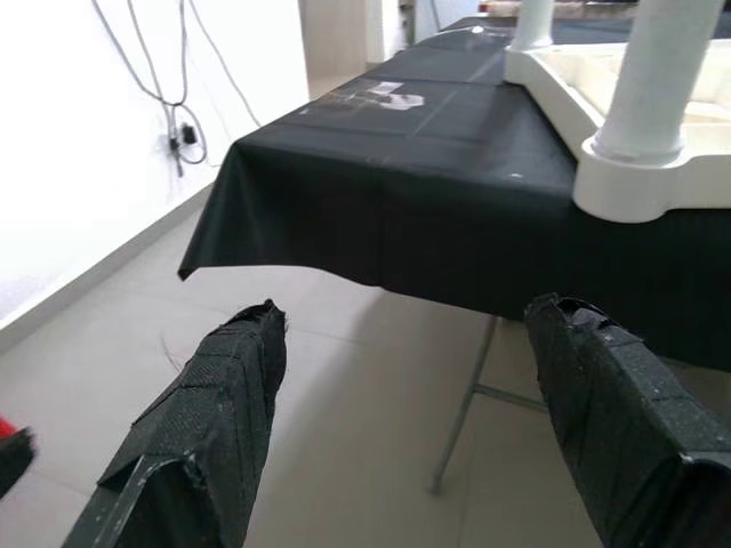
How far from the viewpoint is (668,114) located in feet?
0.823

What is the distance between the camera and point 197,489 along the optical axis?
0.061 m

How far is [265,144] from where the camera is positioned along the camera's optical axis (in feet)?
1.460

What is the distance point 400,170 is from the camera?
1.280ft

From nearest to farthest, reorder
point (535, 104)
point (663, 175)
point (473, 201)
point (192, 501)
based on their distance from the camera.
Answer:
1. point (192, 501)
2. point (663, 175)
3. point (473, 201)
4. point (535, 104)

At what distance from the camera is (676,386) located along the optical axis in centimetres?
6.7

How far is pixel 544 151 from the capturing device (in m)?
0.396

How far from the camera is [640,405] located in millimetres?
65

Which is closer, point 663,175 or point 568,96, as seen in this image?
point 663,175

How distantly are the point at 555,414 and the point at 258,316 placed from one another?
0.199 ft

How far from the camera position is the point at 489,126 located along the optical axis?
1.515 ft

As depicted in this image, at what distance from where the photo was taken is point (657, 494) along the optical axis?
6.1 centimetres

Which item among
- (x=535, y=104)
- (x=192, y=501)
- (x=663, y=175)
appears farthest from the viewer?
(x=535, y=104)

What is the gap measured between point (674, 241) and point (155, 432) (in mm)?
326

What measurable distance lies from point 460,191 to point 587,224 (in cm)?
9.6

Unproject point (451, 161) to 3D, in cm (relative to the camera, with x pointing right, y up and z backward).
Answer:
(7.2, 9.2, -39.3)

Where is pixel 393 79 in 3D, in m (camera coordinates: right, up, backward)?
(0.038, 0.268, -0.652)

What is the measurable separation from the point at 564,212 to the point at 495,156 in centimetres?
9.4

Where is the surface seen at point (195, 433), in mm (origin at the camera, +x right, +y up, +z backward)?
(-23, -22, -63)

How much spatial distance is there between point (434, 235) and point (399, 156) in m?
0.079

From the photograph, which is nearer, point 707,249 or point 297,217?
point 707,249

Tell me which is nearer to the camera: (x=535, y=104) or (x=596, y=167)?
(x=596, y=167)

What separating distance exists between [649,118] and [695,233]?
8.7 cm
